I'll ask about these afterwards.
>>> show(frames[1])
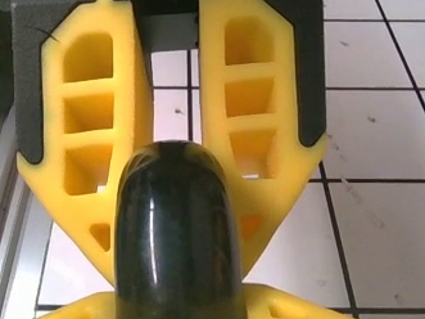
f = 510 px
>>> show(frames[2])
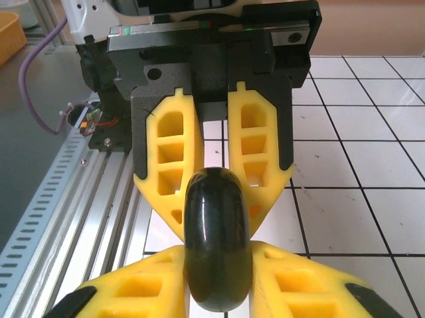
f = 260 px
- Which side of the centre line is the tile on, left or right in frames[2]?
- Right
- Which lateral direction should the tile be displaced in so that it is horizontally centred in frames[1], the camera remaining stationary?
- Left
